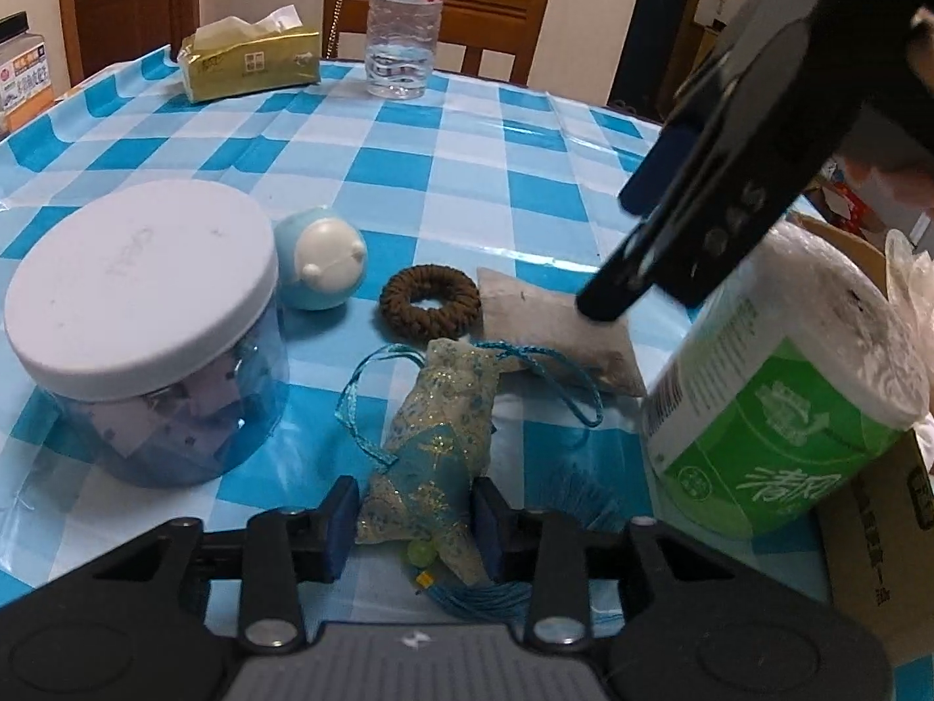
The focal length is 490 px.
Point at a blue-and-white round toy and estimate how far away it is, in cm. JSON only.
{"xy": [320, 249], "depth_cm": 18.9}
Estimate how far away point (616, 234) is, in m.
0.301
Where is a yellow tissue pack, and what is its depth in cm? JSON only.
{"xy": [232, 56], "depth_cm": 36.1}
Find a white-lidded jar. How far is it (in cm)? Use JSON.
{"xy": [141, 312], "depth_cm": 12.0}
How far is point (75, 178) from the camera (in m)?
0.288
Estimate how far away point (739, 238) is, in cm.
9.8
